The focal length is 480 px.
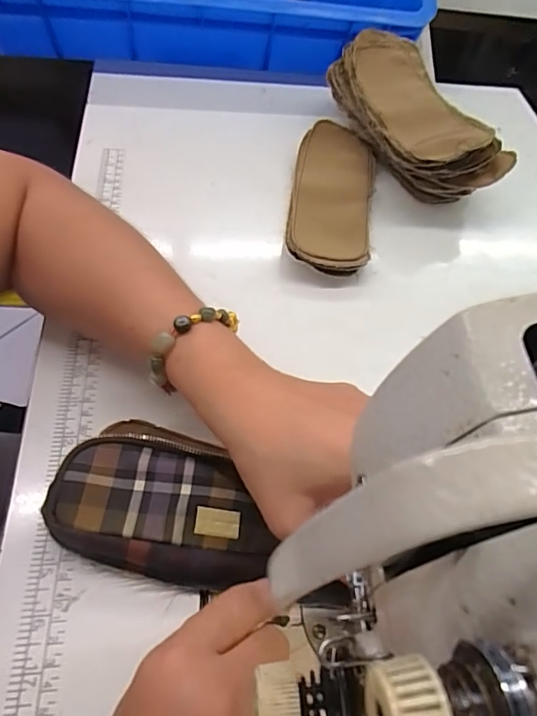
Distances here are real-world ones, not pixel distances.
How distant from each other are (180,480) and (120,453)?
3.9 cm

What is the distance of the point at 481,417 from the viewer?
0.10 m

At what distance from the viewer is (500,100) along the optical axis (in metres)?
0.62

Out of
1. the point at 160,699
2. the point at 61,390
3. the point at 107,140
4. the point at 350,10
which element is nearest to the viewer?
the point at 160,699

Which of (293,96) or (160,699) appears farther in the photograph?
(293,96)

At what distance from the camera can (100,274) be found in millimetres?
297

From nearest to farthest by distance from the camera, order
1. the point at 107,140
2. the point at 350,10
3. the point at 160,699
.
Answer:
the point at 160,699
the point at 107,140
the point at 350,10

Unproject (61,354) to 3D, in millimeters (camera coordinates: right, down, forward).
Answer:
(-147, -2, 345)

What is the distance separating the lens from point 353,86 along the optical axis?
496 mm

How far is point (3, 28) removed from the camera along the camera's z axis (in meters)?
0.52

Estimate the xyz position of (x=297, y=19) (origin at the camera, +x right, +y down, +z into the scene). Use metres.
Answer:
(0.032, -0.370, 0.529)

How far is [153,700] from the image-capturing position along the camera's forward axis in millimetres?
177

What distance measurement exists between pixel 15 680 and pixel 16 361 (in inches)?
22.49

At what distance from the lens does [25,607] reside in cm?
25.7

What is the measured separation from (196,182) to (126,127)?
0.329 ft

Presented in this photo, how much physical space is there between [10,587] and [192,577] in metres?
0.10

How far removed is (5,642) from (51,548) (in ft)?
0.15

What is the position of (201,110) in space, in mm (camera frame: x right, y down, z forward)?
(-74, -270, 527)

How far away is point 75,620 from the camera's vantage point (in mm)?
256

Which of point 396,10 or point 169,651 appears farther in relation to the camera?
point 396,10

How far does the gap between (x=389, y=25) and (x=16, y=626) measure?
637 millimetres

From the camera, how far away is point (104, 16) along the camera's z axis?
0.52m

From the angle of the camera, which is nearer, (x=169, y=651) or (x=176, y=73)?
(x=169, y=651)
